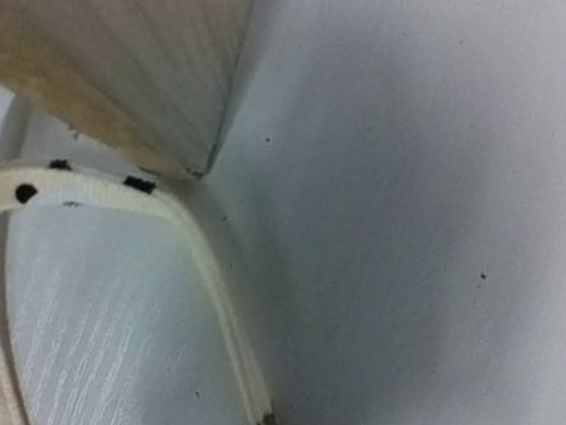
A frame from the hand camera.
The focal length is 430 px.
Input: Tell me the distance between the camera and the pet bed located at [96, 28]. I need it in centimetres.
Output: 9.2 cm.
Input: I'm checking: the white table located at [489, 192] further than 24 cm from the camera? (Y/N)
Output: N.
Input: what is distance of the surface at [518, 275] to the camera
I need it in centimetres.
Output: 9.6 cm.
Input: From the camera's point of view, is the surface at [341, 52] more than 5 cm away? (Y/N)
Output: Y.
